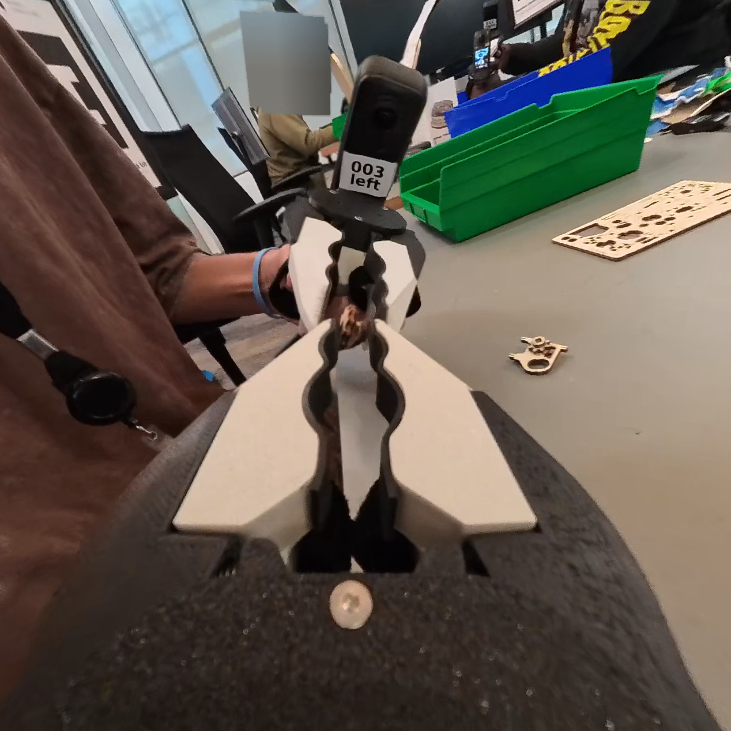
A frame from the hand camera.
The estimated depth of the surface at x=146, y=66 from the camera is 4.0 m.
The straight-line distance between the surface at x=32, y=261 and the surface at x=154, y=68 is 5.7 m.
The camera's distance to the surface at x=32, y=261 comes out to 0.2 m.
